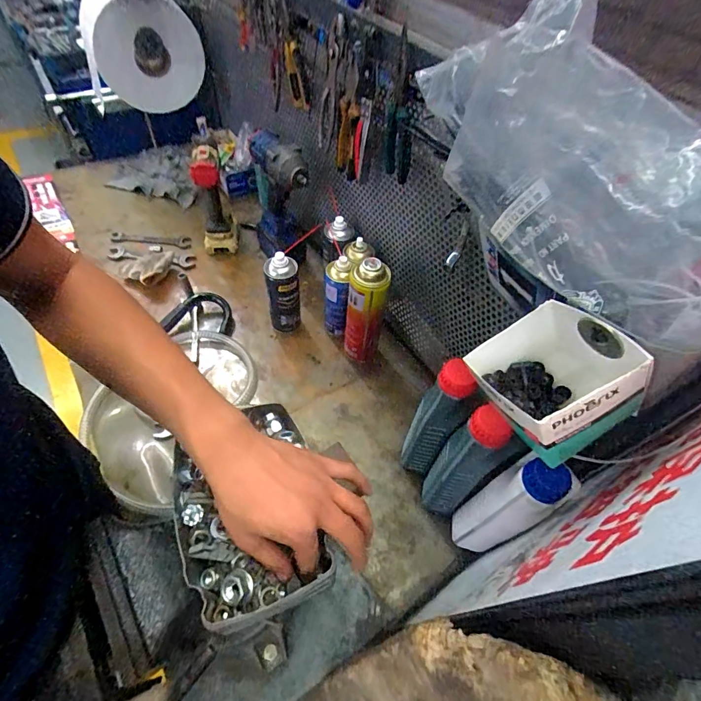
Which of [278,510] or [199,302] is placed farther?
[199,302]

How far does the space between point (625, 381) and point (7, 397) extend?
54.3 cm

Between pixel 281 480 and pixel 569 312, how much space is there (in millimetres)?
275

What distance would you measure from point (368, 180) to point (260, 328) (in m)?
0.373

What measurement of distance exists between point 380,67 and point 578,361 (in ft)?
1.591

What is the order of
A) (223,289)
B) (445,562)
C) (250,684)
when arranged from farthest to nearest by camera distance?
(223,289) → (445,562) → (250,684)

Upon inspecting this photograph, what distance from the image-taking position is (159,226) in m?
1.012

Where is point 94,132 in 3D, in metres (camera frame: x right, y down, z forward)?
(-0.773, -0.658, 1.195)

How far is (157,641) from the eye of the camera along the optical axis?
353mm

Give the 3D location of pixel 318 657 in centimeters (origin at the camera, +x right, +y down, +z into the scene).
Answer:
(-4.2, 40.3, 51.8)

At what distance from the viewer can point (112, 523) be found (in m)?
0.401

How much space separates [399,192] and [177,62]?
688 millimetres

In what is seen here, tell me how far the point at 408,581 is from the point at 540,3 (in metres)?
0.718

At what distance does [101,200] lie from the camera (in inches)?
41.81

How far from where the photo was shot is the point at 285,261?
722mm

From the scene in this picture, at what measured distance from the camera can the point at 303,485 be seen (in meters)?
0.344

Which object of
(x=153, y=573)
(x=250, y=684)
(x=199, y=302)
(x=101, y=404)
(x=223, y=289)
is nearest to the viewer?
(x=153, y=573)

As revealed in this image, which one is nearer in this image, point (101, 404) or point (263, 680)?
point (263, 680)

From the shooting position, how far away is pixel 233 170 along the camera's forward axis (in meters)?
1.083

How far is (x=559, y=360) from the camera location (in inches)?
14.40

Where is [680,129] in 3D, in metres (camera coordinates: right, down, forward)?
(0.284, -0.190, 0.340)

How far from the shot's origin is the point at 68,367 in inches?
30.13

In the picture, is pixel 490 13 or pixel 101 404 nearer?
pixel 490 13
